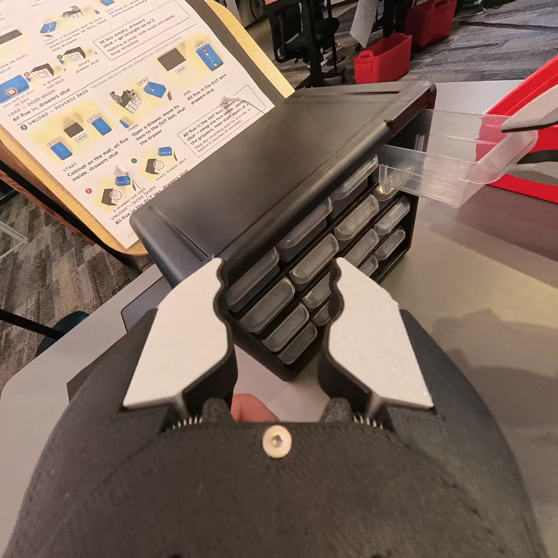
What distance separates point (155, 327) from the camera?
0.266 ft

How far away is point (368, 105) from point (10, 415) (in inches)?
28.75

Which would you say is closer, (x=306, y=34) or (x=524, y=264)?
(x=524, y=264)

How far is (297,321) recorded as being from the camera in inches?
9.31

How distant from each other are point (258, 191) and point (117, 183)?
0.702 ft

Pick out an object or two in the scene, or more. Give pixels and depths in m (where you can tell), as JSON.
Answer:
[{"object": "black cabinet", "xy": [302, 157], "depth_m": 0.187}, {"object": "clear drawer", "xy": [452, 169]}]

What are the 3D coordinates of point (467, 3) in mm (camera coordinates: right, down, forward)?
(2107, -3073, 2613)

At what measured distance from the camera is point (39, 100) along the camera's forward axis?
0.271 meters

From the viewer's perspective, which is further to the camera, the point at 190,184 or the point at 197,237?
the point at 190,184

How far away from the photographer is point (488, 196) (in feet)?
1.193

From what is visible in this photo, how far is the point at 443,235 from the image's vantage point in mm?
350

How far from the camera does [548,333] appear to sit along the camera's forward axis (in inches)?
9.62

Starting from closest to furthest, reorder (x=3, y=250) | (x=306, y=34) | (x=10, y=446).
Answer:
(x=10, y=446), (x=306, y=34), (x=3, y=250)

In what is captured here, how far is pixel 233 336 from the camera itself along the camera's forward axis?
0.604ft

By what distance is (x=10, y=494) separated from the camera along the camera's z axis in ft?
1.113

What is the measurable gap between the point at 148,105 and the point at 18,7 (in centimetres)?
20.0

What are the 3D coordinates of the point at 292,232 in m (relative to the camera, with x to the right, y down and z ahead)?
(0.010, -0.034, 0.171)

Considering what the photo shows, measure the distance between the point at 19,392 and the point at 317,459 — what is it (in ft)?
2.237
